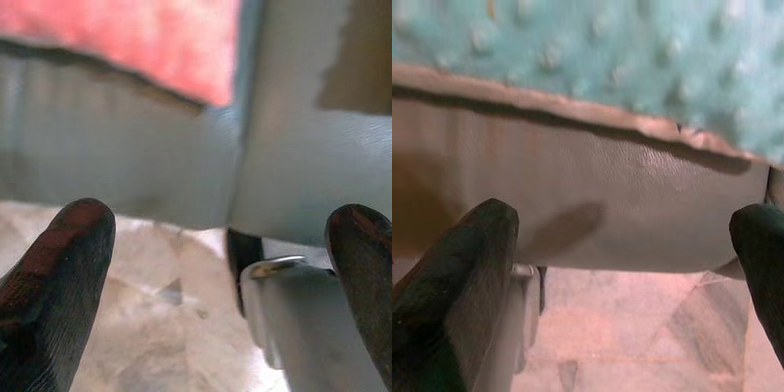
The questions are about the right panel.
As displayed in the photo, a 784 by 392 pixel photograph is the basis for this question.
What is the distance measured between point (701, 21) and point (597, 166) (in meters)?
0.094

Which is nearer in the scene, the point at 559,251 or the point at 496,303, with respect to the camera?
the point at 496,303

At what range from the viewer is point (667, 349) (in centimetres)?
69.2

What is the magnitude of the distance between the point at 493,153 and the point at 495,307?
11.3 centimetres

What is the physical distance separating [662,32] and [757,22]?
33 millimetres

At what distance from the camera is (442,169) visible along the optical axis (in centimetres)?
17.9

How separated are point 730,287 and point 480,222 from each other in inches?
28.80

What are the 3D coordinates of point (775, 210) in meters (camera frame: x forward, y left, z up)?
(0.088, -0.051, -0.004)

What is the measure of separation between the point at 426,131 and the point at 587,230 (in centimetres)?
10.3

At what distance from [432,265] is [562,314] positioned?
2.110 ft

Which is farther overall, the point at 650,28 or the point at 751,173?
the point at 751,173

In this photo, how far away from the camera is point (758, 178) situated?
0.201 metres

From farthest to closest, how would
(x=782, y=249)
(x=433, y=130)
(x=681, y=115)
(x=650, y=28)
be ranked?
(x=433, y=130) → (x=681, y=115) → (x=650, y=28) → (x=782, y=249)

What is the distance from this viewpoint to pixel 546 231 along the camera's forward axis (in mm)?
195

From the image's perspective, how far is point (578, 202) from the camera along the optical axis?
7.45 inches

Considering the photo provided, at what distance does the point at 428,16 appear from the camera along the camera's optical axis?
0.107m

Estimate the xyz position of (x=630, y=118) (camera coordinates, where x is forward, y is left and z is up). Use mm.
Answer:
(144, -19, 34)

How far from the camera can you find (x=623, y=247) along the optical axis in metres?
0.205

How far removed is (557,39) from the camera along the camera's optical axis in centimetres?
11.2

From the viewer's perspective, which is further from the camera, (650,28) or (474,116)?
(474,116)

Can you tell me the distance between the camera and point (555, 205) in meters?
0.189

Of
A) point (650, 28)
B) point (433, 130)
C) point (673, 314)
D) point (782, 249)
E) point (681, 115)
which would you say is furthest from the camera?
point (673, 314)

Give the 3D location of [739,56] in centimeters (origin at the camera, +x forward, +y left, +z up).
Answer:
(11.5, -5.4, 4.9)
